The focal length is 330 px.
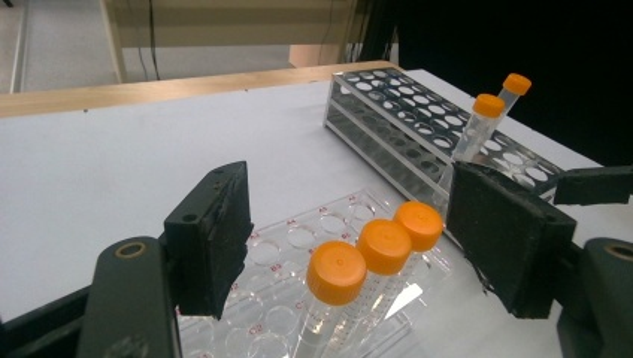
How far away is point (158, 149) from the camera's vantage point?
0.336m

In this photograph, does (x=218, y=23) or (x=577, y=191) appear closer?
(x=577, y=191)

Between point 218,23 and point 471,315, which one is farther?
point 218,23

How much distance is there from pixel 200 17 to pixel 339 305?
163.6 cm

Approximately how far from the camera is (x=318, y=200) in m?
0.319

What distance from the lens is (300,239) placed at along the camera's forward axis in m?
0.188

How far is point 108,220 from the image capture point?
0.259 meters

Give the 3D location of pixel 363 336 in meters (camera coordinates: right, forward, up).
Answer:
(0.024, 0.162, -0.079)

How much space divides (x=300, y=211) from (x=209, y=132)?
15.7cm

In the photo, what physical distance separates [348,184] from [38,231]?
266 mm

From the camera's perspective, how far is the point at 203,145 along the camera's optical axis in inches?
13.98

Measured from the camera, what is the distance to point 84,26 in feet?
7.998

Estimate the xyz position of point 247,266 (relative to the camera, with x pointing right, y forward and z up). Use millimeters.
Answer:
(-36, 169, -45)

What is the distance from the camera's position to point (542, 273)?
75mm

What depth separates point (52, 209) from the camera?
25.7 cm

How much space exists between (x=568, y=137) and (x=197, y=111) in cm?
111.3

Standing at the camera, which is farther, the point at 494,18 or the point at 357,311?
the point at 494,18
